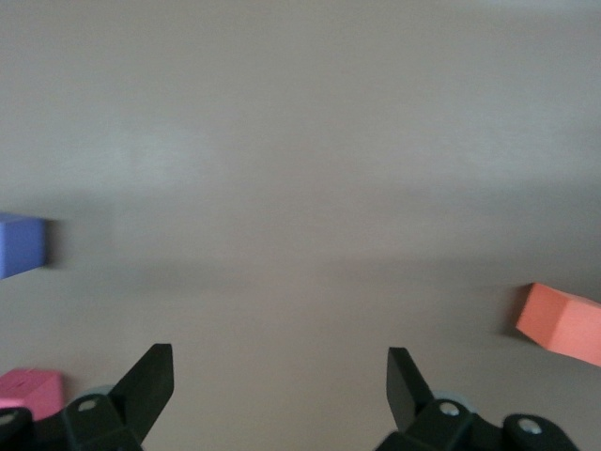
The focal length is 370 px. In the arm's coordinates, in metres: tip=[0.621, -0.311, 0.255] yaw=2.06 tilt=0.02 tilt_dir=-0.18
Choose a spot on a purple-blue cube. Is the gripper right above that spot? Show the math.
Purple-blue cube: at (22, 232)
Going straight down, the gripper lands at: (298, 259)
Offset right in the image ≈ -0.301 m
Offset up in the image ≈ 0.041 m
Image right, in the arm's axes = (cos(yaw), sin(yaw)) = (cos(2.06), sin(2.06)) = (-0.470, 0.883)
Image up, in the arm's axes = (-sin(yaw), cos(yaw)) = (-0.883, -0.470)
Move = offset right * image right + offset up * image up = -0.301 * (-0.470, 0.883) + 0.041 * (-0.883, -0.470) = (0.105, -0.285) m
Goal = tip + move = (0.621, -0.311) + (0.105, -0.285) = (0.726, -0.596) m
Length of the move = sqrt(0.105^2 + (-0.285)^2) = 0.304 m
Lined up (within 0.02 m)? 0.304 >= 0.02, so no
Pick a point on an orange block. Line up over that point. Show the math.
Orange block: at (560, 319)
Going straight down, the gripper lands at: (298, 259)
Offset right in the image ≈ 0.266 m
Offset up in the image ≈ -0.058 m
Image right, in the arm's axes = (cos(yaw), sin(yaw)) = (cos(2.06), sin(2.06)) = (-0.470, 0.883)
Image up, in the arm's axes = (-sin(yaw), cos(yaw)) = (-0.883, -0.470)
Move = offset right * image right + offset up * image up = 0.266 * (-0.470, 0.883) + (-0.058) * (-0.883, -0.470) = (-0.074, 0.262) m
Goal = tip + move = (0.621, -0.311) + (-0.074, 0.262) = (0.547, -0.049) m
Length of the move = sqrt((-0.074)^2 + 0.262^2) = 0.272 m
Lined up before moving (within 0.02 m)? 0.272 >= 0.02, so no
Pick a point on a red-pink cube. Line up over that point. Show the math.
Red-pink cube: at (32, 389)
Going straight down, the gripper lands at: (298, 259)
Offset right in the image ≈ -0.308 m
Offset up in the image ≈ -0.141 m
Image right, in the arm's axes = (cos(yaw), sin(yaw)) = (cos(2.06), sin(2.06)) = (-0.470, 0.883)
Image up, in the arm's axes = (-sin(yaw), cos(yaw)) = (-0.883, -0.470)
Move = offset right * image right + offset up * image up = -0.308 * (-0.470, 0.883) + (-0.141) * (-0.883, -0.470) = (0.269, -0.206) m
Goal = tip + move = (0.621, -0.311) + (0.269, -0.206) = (0.890, -0.517) m
Length of the move = sqrt(0.269^2 + (-0.206)^2) = 0.339 m
Lined up before moving (within 0.02 m)? 0.339 >= 0.02, so no
